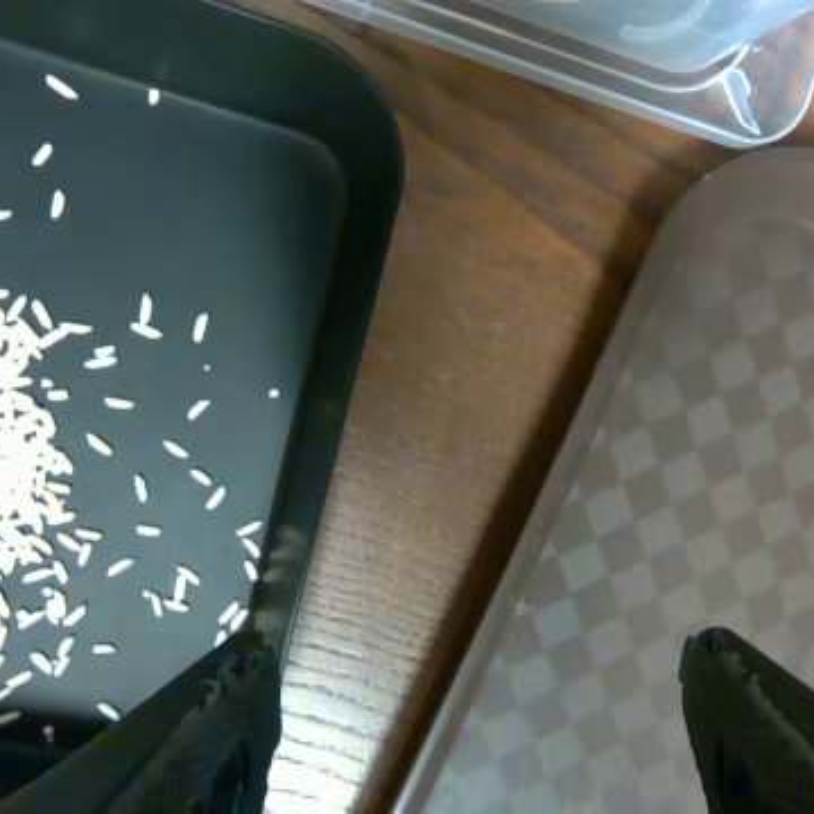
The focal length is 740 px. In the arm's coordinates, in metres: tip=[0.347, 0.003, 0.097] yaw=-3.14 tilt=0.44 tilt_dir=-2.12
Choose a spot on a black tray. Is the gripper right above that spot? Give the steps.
Black tray: at (231, 184)
Spot straight below the gripper: (379, 497)
Offset right in the picture ≈ -0.037 m
Offset up in the picture ≈ 0.080 m
Picture right, in the arm's axes = (cos(yaw), sin(yaw)) = (cos(-3.14), sin(-3.14)) = (-1.000, -0.002)
Picture up, in the arm's axes = (-sin(yaw), cos(yaw)) = (0.002, -1.000)
Move = offset right × picture right + offset up × picture up = -0.037 × (-1.000, -0.002) + 0.080 × (0.002, -1.000) = (0.037, -0.080) m
Target = tip + move = (0.347, 0.003) + (0.037, -0.080) = (0.384, -0.077) m
Distance to move = √(0.037² + (-0.080)²) = 0.088 m
Lined up (within 0.02 m)? 0.088 ≥ 0.02, so no
